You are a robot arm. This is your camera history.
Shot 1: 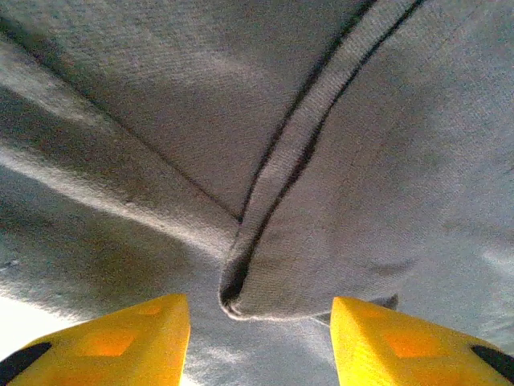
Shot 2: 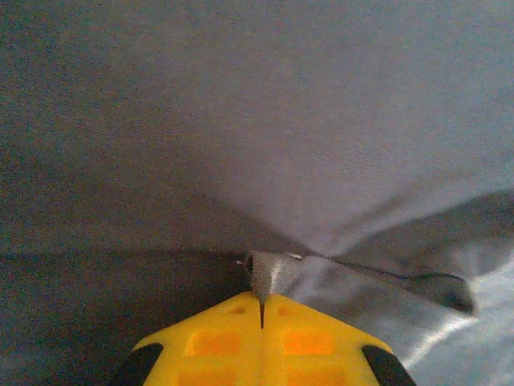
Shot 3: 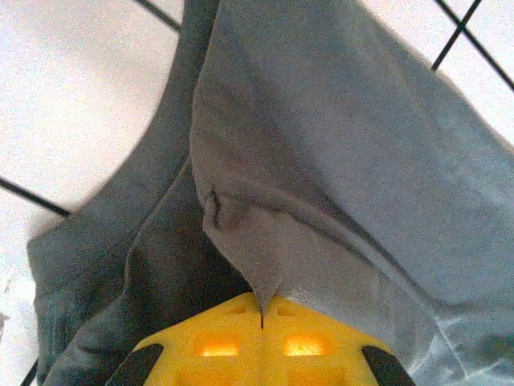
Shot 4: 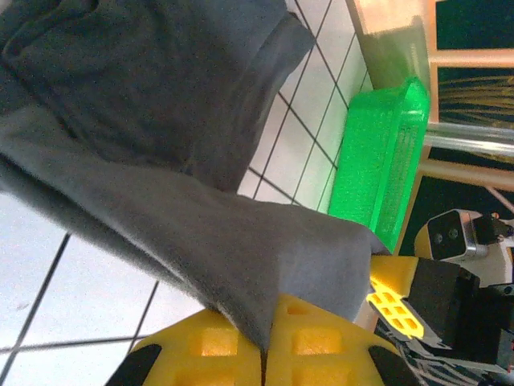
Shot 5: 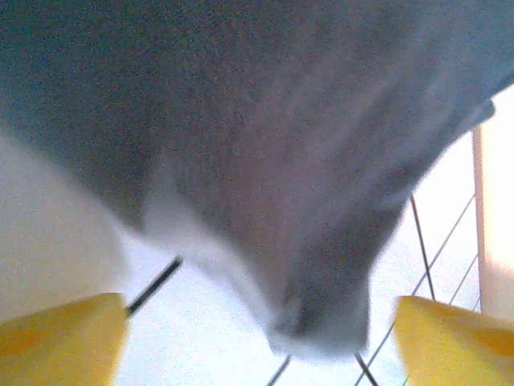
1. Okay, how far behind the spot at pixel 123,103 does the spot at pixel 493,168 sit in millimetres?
201 mm
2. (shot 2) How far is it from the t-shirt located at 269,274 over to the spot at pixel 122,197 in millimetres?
47 mm
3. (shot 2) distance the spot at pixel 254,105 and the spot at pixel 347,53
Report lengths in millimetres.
44 mm
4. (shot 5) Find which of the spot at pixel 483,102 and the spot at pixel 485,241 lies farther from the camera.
the spot at pixel 485,241
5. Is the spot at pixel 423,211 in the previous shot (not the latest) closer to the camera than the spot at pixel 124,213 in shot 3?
no
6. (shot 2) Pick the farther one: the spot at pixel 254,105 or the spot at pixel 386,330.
the spot at pixel 386,330
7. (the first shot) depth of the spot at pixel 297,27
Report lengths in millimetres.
74 mm
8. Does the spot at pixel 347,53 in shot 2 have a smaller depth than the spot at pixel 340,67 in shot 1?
no
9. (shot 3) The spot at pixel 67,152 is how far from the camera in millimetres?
142 mm
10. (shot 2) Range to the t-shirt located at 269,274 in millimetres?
95 mm
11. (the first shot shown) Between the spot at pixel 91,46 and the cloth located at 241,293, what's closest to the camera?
the spot at pixel 91,46
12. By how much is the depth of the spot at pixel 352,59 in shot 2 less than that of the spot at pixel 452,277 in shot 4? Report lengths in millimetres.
114 mm
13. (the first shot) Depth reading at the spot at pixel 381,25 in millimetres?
80 mm
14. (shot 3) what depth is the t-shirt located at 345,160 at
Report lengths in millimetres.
163 mm
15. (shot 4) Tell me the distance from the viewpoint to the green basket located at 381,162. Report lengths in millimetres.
506 mm
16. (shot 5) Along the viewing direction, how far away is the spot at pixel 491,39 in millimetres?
143 mm
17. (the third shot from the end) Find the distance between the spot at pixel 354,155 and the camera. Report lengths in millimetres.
165 mm
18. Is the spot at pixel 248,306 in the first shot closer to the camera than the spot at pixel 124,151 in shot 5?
no
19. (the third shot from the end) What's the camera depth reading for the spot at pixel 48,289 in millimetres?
145 mm
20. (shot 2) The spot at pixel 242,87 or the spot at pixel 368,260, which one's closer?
the spot at pixel 242,87
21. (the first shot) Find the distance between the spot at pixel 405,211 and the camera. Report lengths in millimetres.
126 mm
